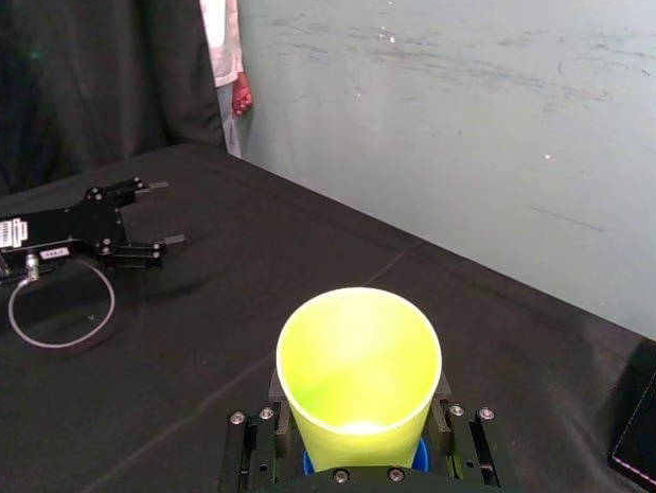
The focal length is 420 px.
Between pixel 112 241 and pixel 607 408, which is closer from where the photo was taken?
pixel 607 408

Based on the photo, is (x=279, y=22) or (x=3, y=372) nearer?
(x=3, y=372)

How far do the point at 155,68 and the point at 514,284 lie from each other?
0.775m

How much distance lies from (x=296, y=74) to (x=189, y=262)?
63.8 centimetres

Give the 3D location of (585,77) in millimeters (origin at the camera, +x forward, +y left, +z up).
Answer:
(556, -346, 226)

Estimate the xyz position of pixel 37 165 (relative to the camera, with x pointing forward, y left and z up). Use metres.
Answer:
(0.802, 0.557, 0.154)

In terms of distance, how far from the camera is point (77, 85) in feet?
2.542

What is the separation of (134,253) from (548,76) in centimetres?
58.7

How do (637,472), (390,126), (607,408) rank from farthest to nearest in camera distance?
1. (390,126)
2. (607,408)
3. (637,472)

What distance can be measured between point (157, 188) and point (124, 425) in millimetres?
231

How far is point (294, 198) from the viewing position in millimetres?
647

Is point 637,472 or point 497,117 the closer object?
point 637,472

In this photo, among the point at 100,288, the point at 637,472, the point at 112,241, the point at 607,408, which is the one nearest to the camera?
the point at 637,472

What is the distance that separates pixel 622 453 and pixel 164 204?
624 millimetres

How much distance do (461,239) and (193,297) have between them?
549 mm

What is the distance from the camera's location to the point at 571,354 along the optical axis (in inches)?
14.67

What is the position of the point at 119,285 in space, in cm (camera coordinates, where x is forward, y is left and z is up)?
(48.6, 24.3, -4.6)

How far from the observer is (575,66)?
0.559 meters

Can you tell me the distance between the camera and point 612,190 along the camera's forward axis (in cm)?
58.5

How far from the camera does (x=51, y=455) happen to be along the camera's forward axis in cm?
31.8

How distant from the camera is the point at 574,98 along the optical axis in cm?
57.4

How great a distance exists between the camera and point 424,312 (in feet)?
1.406

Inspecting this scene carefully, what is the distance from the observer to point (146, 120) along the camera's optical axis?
0.860 metres
